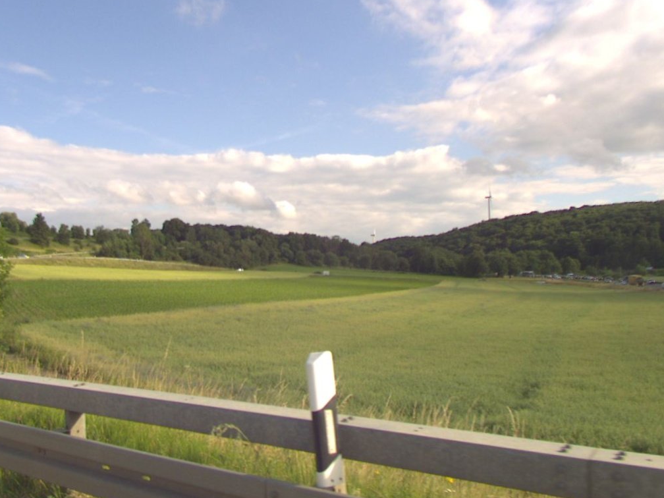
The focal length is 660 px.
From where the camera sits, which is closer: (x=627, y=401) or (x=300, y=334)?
(x=627, y=401)

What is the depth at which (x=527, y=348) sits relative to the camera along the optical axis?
210ft

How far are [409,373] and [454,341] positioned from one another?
27472mm

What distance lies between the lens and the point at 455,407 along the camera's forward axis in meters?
32.3

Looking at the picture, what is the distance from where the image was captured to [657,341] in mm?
67535

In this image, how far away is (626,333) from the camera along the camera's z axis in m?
77.4

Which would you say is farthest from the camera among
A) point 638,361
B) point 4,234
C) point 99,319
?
point 99,319

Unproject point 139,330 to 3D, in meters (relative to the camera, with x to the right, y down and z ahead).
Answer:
(-17.28, 7.10, 57.24)

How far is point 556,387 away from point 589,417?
32.3 ft

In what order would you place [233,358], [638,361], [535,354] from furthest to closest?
[535,354] → [638,361] → [233,358]

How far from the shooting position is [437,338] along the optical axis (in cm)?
7096

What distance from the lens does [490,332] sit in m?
83.0

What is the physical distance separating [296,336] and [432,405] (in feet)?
108

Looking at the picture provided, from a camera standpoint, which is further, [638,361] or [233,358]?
[638,361]

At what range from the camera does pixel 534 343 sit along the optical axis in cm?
6737

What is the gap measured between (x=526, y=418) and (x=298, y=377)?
46.4 feet

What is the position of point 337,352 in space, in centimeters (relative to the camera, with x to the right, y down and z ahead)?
(32, 826, 5439)

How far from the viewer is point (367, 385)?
3731 centimetres

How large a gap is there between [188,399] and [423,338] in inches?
1765

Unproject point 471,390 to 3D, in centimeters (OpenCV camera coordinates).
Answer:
(738, 747, 3688)

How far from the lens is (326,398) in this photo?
33.7 meters

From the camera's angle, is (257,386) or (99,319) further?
(99,319)

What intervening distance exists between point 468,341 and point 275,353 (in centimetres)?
2630
